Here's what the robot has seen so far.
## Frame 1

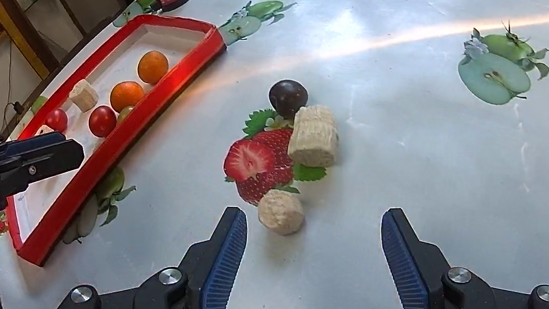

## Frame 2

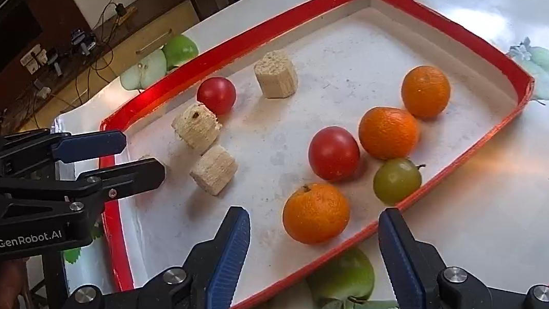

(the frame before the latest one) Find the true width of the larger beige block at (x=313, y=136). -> ~0.028 m.
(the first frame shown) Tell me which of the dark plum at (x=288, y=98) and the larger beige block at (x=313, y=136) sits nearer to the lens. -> The larger beige block.
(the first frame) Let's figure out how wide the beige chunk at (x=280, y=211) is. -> ~0.027 m.
